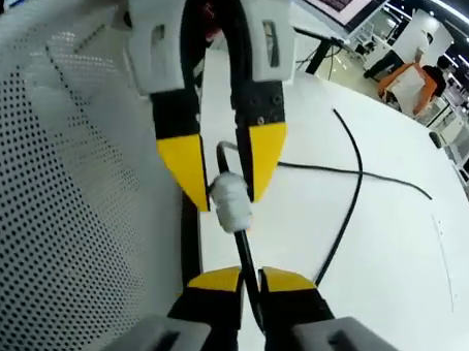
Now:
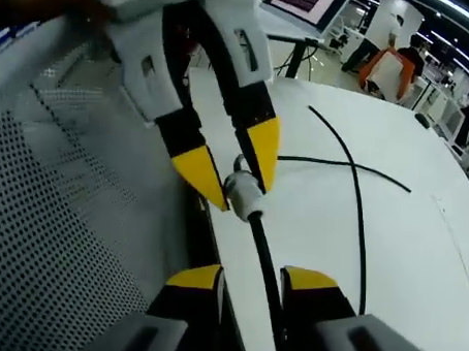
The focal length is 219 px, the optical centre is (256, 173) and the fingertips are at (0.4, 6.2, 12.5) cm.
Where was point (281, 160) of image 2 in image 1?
[281, 166]
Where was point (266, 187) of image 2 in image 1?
[255, 194]
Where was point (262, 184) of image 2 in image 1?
[252, 191]
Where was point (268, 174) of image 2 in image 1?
[261, 182]
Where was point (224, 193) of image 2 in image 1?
[207, 191]
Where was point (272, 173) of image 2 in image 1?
[266, 181]
